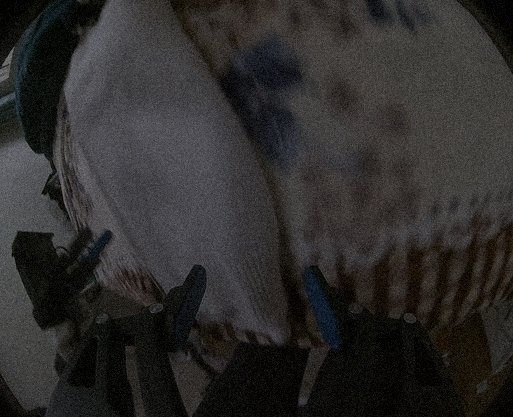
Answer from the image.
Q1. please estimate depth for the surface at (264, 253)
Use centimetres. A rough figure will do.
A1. 17 cm.

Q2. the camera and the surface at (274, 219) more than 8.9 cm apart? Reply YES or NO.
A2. YES.

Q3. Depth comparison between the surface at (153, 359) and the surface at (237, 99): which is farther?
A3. The surface at (237, 99).

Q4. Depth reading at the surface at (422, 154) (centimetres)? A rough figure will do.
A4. 10 cm.

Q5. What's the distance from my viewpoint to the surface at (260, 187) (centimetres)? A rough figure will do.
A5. 16 cm.

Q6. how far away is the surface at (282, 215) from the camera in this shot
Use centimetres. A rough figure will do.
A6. 17 cm.

